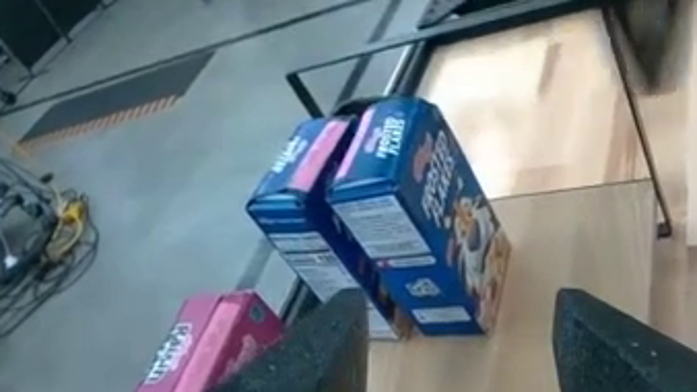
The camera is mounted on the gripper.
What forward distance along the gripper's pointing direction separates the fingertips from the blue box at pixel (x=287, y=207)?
Still 22.5cm.

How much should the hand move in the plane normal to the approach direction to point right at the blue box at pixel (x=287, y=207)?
Move the gripper 7.0cm to the left and 6.5cm down.

